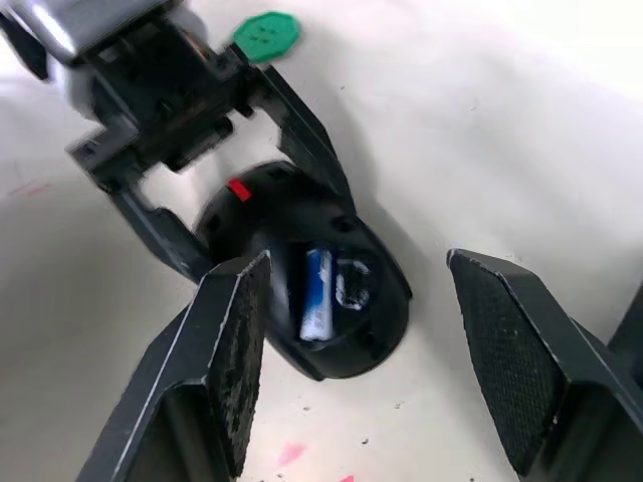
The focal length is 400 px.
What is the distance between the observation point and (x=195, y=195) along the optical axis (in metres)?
0.21

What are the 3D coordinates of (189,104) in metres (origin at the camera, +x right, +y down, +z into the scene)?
(-0.050, -0.051, 0.151)

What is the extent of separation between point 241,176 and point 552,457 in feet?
0.51

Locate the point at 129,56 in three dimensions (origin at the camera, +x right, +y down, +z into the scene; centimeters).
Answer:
(-6.9, -6.6, 14.2)

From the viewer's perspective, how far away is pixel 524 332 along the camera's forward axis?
0.07 metres

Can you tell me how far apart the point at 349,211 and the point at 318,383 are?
0.231 ft

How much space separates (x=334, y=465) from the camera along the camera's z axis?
0.14 metres

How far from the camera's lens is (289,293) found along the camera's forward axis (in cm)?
14.9

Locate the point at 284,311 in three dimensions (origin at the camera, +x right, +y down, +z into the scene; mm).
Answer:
(-13, 28, 148)

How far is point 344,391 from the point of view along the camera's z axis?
15.1cm

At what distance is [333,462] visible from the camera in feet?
0.46

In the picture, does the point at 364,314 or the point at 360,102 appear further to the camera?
the point at 360,102

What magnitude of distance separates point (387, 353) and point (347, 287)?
31 mm

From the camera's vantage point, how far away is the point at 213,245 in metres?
0.17

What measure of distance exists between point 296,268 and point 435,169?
87mm

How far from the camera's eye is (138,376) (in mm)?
61

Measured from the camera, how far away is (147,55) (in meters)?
0.14

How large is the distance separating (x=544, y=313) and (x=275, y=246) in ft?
0.35

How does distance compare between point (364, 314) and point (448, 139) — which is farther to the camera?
point (448, 139)
